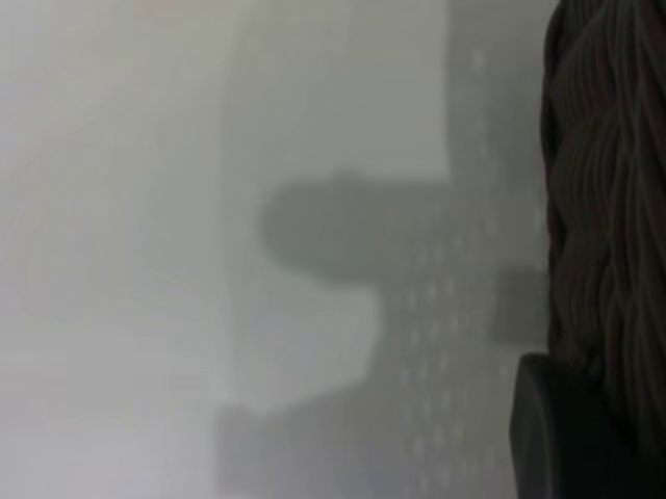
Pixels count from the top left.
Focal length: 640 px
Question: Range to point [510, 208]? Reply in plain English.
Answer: Point [510, 208] is at a depth of 20.2 cm.

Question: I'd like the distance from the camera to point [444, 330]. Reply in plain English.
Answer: As far as I can tell, point [444, 330] is 20.3 cm from the camera.

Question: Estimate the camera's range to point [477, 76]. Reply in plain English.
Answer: Measured from the camera, point [477, 76] is 20.3 cm away.

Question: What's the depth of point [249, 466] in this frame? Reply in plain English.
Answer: As far as I can tell, point [249, 466] is 20.9 cm from the camera.

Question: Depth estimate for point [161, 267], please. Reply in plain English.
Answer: Point [161, 267] has a depth from the camera of 21.1 cm.

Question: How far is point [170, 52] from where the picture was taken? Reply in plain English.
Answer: From where the picture was taken, point [170, 52] is about 21.2 cm away.

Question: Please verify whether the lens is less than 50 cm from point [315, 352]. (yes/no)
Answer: Yes.

